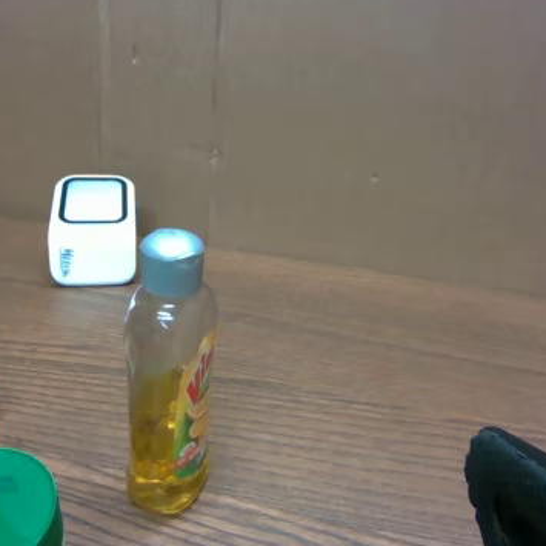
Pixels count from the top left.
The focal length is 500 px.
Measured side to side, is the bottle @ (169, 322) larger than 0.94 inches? Yes
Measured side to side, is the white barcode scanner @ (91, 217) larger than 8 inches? No
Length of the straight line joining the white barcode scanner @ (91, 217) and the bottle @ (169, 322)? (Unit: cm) 32.4 centimetres
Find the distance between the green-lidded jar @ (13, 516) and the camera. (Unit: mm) 191 millimetres
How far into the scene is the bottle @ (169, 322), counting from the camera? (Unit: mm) 242 millimetres
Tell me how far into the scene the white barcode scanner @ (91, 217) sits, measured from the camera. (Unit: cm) 53.3 centimetres
